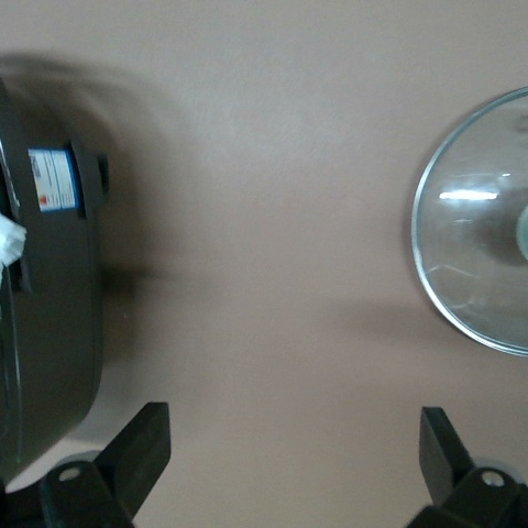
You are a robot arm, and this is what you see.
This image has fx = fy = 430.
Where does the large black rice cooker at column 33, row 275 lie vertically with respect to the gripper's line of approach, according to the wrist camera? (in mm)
up by 45

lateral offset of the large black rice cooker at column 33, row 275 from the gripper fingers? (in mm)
left by 197

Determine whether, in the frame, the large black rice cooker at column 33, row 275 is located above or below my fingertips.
above

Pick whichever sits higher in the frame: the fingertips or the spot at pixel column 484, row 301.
the spot at pixel column 484, row 301

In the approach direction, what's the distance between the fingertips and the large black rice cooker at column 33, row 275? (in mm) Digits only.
143

